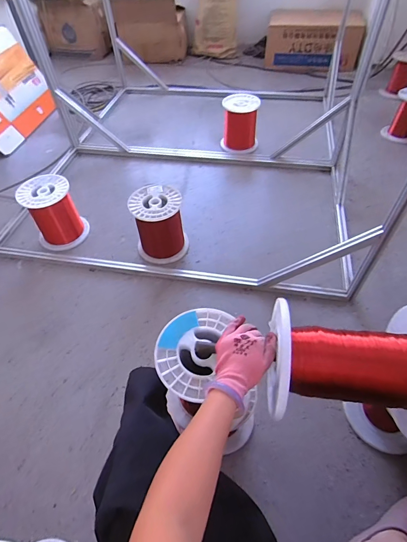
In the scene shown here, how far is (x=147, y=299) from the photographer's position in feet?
3.703

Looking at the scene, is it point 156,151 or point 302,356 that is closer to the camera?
point 302,356

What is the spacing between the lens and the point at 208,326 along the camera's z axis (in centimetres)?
58.0

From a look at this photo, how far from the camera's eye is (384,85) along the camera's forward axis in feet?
6.309

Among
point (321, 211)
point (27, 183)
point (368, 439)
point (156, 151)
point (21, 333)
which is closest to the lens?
point (368, 439)

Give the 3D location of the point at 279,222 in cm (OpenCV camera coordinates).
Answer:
(34.1, -21.7, 141.3)

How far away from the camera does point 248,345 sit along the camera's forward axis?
50.7 cm

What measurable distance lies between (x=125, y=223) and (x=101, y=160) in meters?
0.581

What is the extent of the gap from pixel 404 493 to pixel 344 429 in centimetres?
17.6

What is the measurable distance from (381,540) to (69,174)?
71.46 inches

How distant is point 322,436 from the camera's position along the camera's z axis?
2.753 ft

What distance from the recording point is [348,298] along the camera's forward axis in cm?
108.0

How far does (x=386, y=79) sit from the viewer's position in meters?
1.940

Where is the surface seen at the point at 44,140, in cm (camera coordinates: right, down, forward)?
(-93.0, -76.0, 183.2)

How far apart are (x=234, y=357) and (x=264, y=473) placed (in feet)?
1.648

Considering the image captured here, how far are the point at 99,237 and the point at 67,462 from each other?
0.832m

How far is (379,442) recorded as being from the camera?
2.686 feet

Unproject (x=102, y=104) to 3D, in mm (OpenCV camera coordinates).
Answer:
(-650, -1071, 2018)

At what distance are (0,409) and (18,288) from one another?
0.442 meters

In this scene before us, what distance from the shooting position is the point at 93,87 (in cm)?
218.2

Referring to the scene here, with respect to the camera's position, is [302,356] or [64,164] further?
[64,164]

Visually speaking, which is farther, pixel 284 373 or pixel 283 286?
pixel 283 286

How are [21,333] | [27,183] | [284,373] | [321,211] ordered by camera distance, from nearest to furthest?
[284,373] < [21,333] < [27,183] < [321,211]
